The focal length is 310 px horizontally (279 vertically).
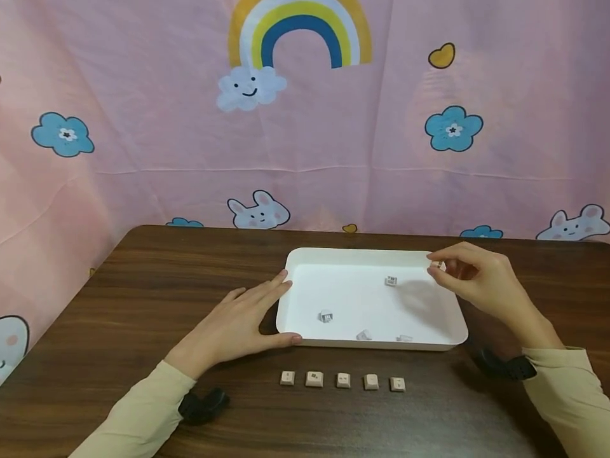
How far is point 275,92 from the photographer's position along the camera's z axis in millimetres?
441

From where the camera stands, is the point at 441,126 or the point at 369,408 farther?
the point at 441,126

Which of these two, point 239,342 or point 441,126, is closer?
point 239,342

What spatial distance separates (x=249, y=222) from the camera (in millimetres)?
644

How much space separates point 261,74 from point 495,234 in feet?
1.78

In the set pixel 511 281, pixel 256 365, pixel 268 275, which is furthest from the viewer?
pixel 268 275

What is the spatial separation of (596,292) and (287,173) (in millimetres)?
583

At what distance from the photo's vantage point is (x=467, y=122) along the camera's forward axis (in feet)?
1.47

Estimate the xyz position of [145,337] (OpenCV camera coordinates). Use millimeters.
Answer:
(-238, 180, 472)

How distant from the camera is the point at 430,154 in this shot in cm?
49.4

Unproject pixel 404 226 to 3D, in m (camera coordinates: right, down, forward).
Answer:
(0.204, -0.006, 0.615)

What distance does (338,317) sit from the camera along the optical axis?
47.2cm

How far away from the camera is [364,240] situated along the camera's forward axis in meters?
0.61

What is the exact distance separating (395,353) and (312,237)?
0.30m

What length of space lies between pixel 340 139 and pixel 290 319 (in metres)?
0.32

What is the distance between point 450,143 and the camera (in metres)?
0.48

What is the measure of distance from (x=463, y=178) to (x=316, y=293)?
33.7cm

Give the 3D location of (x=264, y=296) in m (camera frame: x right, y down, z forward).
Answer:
(-0.058, 0.109, 0.446)

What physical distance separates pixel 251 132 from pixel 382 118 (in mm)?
205

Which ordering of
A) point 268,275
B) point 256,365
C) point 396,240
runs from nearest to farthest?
1. point 256,365
2. point 268,275
3. point 396,240

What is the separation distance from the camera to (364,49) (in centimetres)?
39.3

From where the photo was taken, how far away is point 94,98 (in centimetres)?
49.0

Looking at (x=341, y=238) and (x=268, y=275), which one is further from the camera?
(x=341, y=238)
